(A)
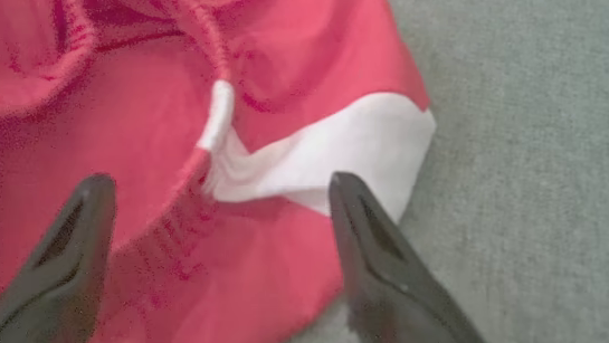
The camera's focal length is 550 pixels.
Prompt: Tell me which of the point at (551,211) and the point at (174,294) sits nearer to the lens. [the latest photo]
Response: The point at (174,294)

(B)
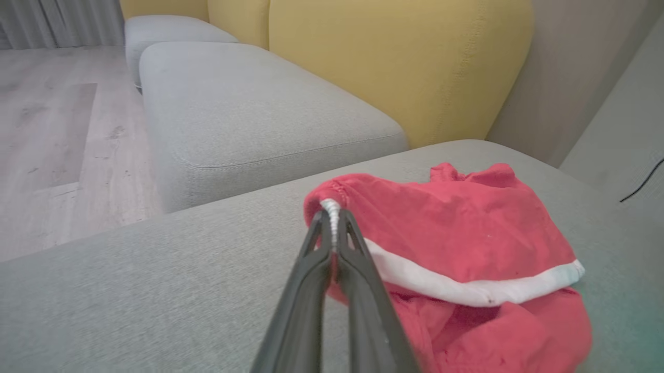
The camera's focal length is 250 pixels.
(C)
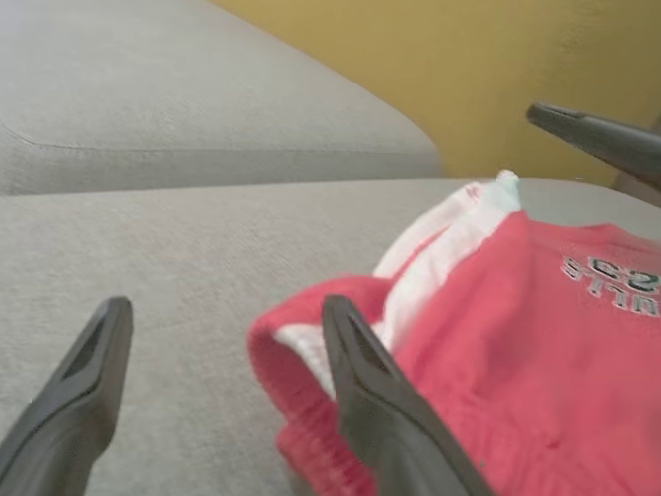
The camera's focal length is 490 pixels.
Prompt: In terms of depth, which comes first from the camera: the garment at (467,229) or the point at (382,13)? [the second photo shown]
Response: The garment at (467,229)

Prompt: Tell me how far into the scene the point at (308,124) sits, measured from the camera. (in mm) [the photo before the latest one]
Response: Around 541mm

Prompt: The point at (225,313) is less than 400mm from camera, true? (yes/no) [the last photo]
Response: Yes

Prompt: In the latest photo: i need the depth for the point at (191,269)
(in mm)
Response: Around 214mm

